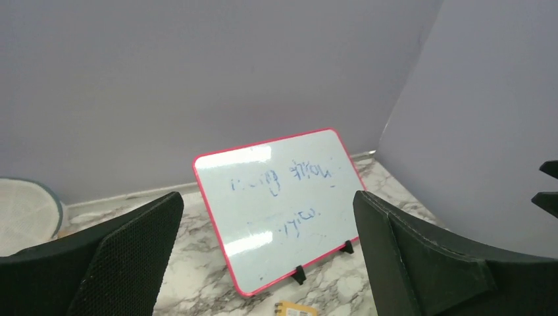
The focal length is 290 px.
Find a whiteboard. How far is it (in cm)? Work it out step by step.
Position in the image: (283, 204)
Edge pixels: (266, 141), (309, 265)
Apparent size = sqrt((309 - 266)^2 + (265 - 141)^2) = 131 px
Actual size ≈ 29.8 cm
Distance = focal length * actual size / apparent size = 290 * 29.8 / 131 = 66.0 cm
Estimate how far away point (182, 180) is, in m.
0.767
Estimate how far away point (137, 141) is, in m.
0.638
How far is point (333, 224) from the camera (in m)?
0.675
